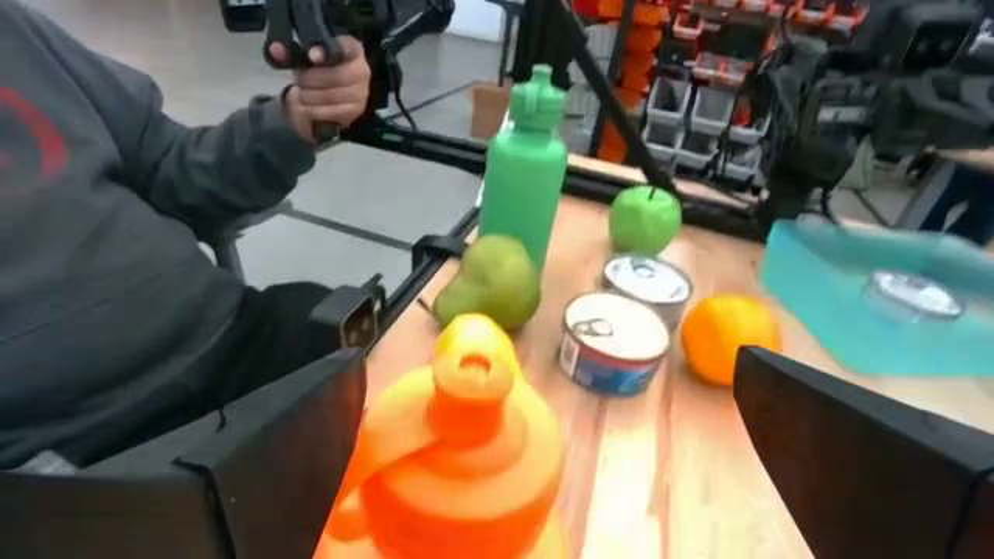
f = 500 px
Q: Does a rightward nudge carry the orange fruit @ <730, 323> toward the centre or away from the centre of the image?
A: away from the centre
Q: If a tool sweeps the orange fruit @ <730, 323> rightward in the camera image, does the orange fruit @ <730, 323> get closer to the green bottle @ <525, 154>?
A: no
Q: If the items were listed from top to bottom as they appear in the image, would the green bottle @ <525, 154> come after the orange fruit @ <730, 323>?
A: no
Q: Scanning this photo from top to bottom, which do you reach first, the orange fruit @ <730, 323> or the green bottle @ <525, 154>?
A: the green bottle
